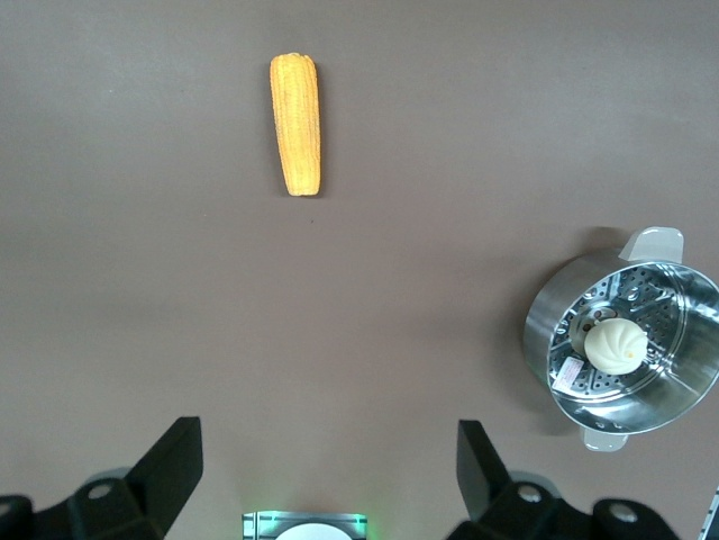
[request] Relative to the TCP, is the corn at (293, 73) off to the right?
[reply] no
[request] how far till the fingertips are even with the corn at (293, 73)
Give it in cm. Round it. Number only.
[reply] 33
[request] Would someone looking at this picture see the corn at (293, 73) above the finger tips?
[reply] yes
